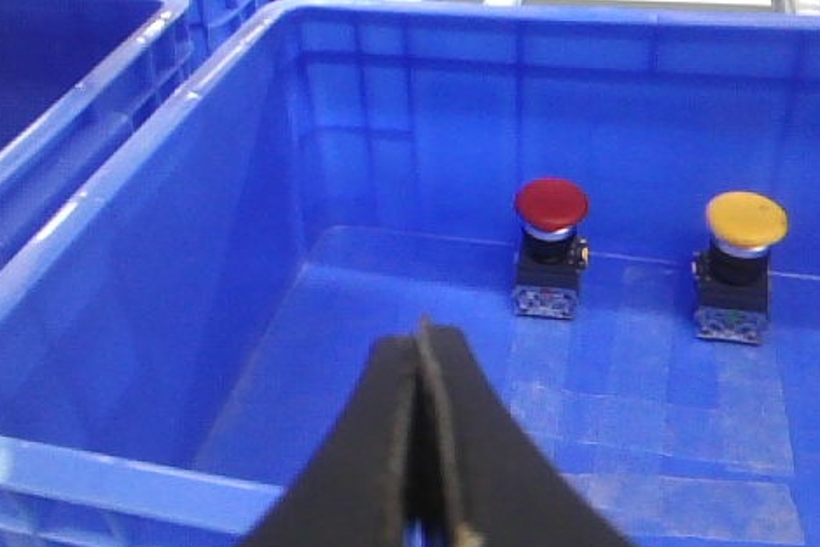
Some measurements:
To get the yellow button located at (743, 219) centred in the shot as soon as possible, should the camera turn left or right?
a. left
b. right
b

Someone told to hand over the right one of the red button located at (553, 205) and the yellow button located at (743, 219), as seen in this photo, gives the red button located at (553, 205). Was that wrong?
a. yes
b. no
a

